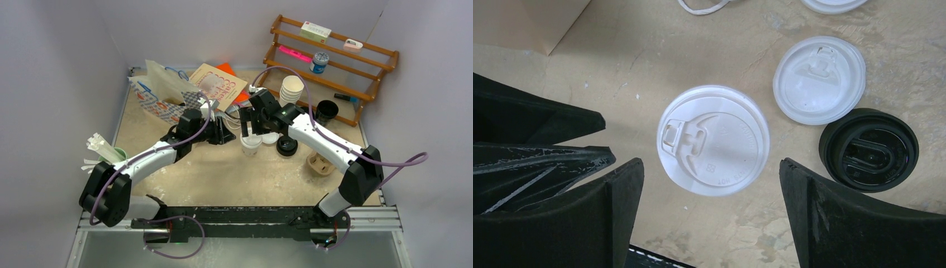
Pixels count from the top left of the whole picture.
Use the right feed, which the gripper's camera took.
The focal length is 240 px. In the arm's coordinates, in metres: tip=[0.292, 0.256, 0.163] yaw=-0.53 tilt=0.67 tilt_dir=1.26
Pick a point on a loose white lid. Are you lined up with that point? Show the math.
Loose white lid: at (818, 79)
Spot straight below the gripper: (719, 147)
Error right in the picture ≈ 0.092 m
Error up in the picture ≈ 0.048 m
Picture right, in the arm's axes = (cos(yaw), sin(yaw)) = (cos(-0.53), sin(-0.53)) = (0.863, -0.506)
Picture up, in the arm's axes = (-sin(yaw), cos(yaw)) = (0.506, 0.863)
Move = error right × picture right + error up × picture up = 0.092 × (0.863, -0.506) + 0.048 × (0.506, 0.863) = (0.104, -0.005) m
Goal = tip + move = (0.292, 0.256) + (0.104, -0.005) = (0.396, 0.251) m
Length of the move = √(0.104² + (-0.005)²) = 0.104 m
Lined up (within 0.02 m)? 0.104 ≥ 0.02, so no
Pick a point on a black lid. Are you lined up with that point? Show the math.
Black lid: at (869, 149)
Spot straight below the gripper: (719, 147)
Error right in the picture ≈ 0.141 m
Error up in the picture ≈ -0.019 m
Picture right, in the arm's axes = (cos(yaw), sin(yaw)) = (cos(-0.53), sin(-0.53)) = (0.863, -0.506)
Picture up, in the arm's axes = (-sin(yaw), cos(yaw)) = (0.506, 0.863)
Move = error right × picture right + error up × picture up = 0.141 × (0.863, -0.506) + (-0.019) × (0.506, 0.863) = (0.112, -0.088) m
Goal = tip + move = (0.292, 0.256) + (0.112, -0.088) = (0.404, 0.168) m
Length of the move = √(0.112² + (-0.088)²) = 0.142 m
Lined up (within 0.02 m)? 0.142 ≥ 0.02, so no
